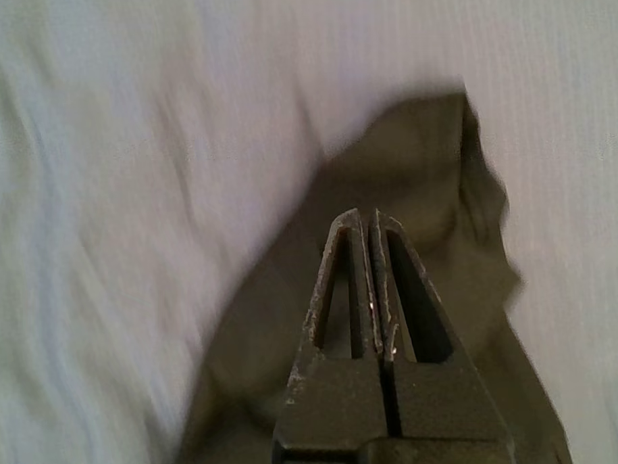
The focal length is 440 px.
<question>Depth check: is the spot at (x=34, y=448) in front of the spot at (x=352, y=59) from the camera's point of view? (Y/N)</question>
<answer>Y</answer>
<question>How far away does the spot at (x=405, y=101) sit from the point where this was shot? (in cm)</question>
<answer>Close to 22.5 cm.</answer>
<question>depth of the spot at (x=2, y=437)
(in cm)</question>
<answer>Depth: 17.6 cm.</answer>
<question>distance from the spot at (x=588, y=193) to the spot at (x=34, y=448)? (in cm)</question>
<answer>Just about 29.0 cm.</answer>
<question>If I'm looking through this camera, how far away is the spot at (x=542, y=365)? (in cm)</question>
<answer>Its depth is about 21.4 cm.</answer>
